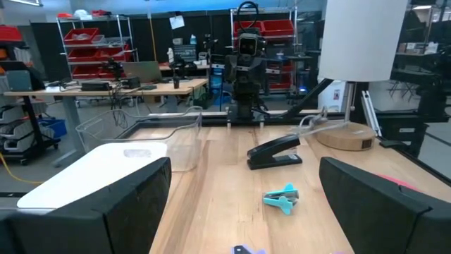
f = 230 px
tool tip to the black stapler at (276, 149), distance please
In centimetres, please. Something like 39.5 cm.
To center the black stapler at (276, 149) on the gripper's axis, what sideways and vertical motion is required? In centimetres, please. Move the gripper 9.4 cm right and 15.4 cm down.
